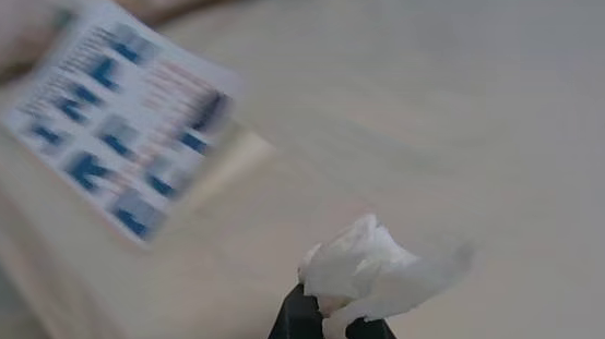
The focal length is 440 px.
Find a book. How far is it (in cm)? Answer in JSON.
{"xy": [121, 110], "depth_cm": 37.9}
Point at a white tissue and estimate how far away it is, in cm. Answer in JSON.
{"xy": [359, 274], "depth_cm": 8.4}
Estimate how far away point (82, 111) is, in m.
0.386
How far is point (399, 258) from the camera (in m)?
0.083
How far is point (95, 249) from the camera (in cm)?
34.1
